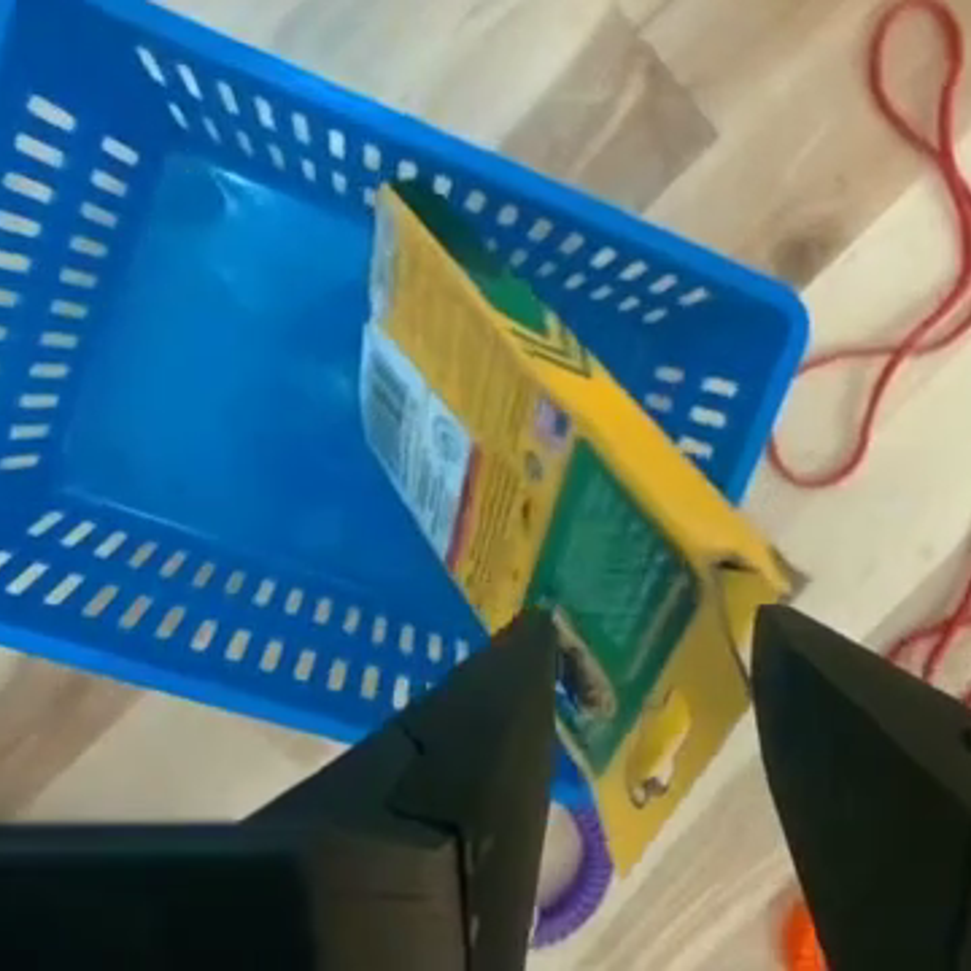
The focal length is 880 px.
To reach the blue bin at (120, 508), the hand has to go left.
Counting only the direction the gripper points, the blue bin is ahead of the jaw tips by 94 mm.
